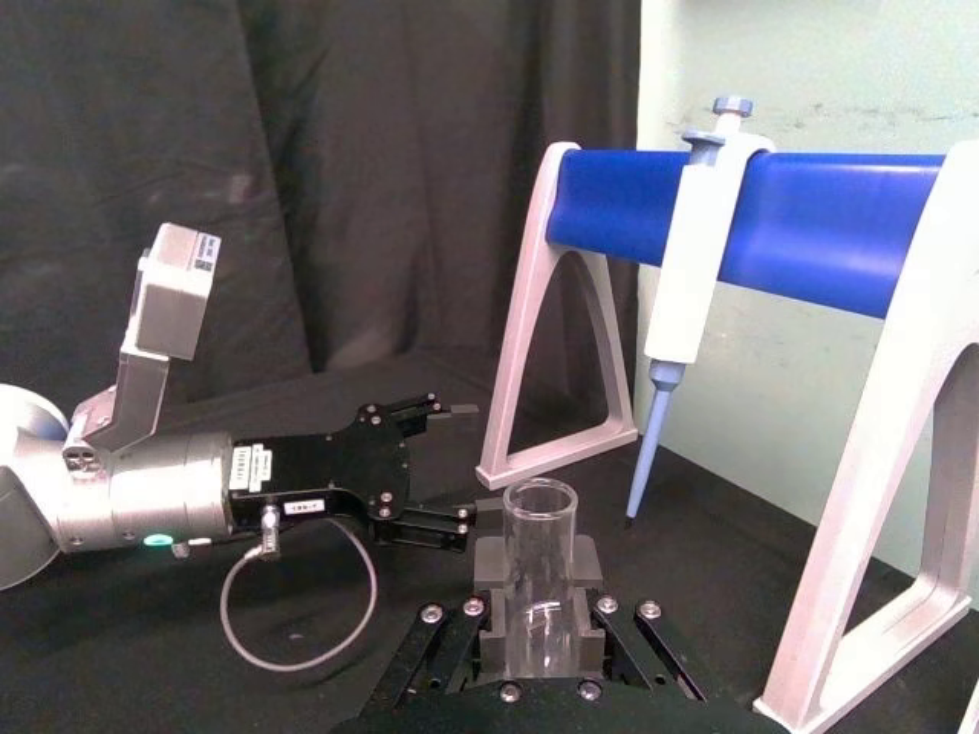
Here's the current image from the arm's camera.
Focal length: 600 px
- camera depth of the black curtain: 74 centimeters
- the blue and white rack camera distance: 26 centimeters
